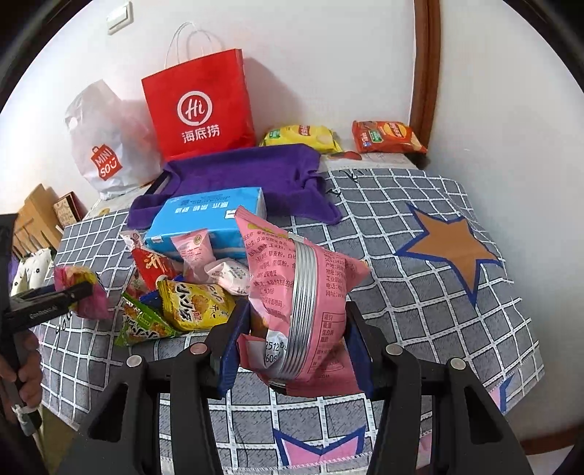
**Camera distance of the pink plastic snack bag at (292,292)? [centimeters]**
8.5 cm.

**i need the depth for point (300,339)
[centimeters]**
8.4 cm.

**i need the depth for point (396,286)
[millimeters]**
235 mm.

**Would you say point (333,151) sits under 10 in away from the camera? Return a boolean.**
False

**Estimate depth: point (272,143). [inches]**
18.5 in.

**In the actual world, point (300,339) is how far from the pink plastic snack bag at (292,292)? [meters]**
0.019 m.

